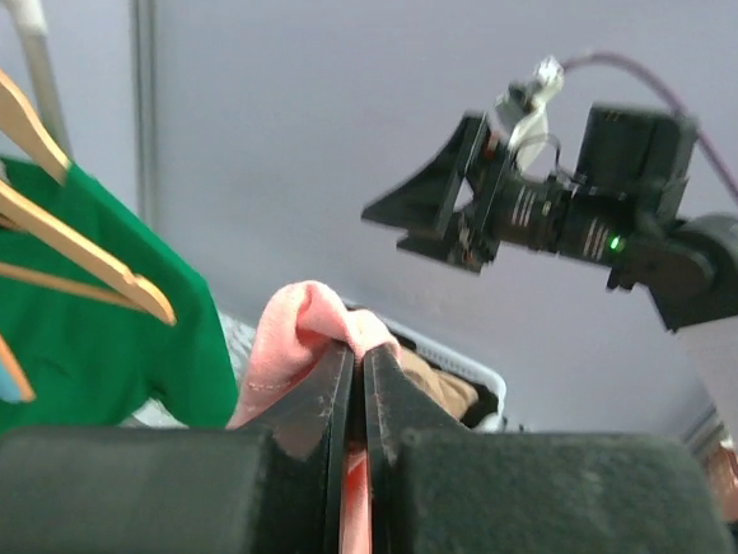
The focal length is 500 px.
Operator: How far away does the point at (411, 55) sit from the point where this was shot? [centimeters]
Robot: 66.3 cm
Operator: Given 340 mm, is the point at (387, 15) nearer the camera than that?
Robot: no
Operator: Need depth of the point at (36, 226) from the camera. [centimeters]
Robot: 39.2 cm
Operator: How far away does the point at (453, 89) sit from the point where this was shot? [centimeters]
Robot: 66.3 cm
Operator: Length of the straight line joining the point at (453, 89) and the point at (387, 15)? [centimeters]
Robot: 13.0 cm
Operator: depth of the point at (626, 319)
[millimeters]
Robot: 718 mm
